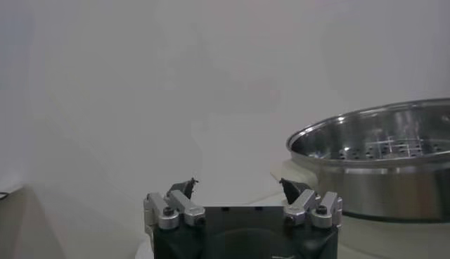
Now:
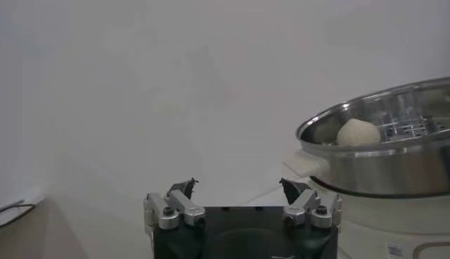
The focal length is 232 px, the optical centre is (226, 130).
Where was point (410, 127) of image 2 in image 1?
[406, 146]
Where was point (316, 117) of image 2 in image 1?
[310, 128]
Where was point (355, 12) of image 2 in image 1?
[359, 25]
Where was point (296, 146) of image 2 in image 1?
[285, 156]
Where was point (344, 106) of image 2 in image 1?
[340, 119]
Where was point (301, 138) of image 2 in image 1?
[292, 148]
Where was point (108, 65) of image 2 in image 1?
[102, 56]
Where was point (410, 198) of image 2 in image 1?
[400, 222]
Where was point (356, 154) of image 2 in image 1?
[346, 170]
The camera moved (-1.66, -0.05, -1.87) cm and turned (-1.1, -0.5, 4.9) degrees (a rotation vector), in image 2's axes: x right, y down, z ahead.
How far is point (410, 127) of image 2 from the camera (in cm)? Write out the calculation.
Match in image 1: (406, 146)
Lens distortion: small
With the camera's turn undone = (406, 146) rotated by (1.1, 0.5, -4.9) degrees = (410, 126)
Shift in y = 126 - 127 = -1 px, too small to triangulate
Estimated depth ≈ 43.7 cm
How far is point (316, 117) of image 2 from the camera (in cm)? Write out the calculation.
Match in image 1: (310, 128)
Lens distortion: small
With the camera's turn undone = (310, 128) rotated by (1.1, 0.5, -4.9) degrees = (312, 116)
Shift in x = 312 - 316 = -4 px, too small to triangulate
Estimated depth ≈ 47.0 cm
